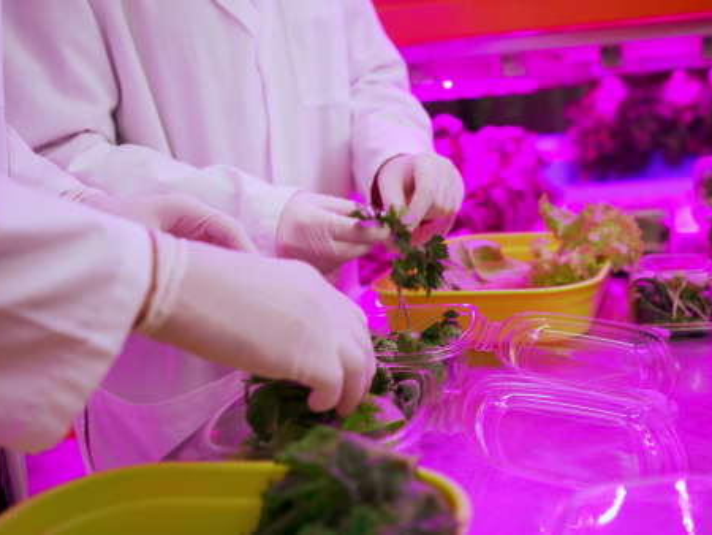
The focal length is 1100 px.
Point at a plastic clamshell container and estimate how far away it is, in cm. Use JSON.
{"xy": [554, 347], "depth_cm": 101.3}
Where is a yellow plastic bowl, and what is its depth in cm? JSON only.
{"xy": [510, 299], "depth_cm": 110.6}
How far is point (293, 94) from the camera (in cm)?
127.0
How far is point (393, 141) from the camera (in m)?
1.251
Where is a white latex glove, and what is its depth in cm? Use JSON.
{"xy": [260, 318], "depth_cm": 72.4}
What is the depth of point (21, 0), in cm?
108.1
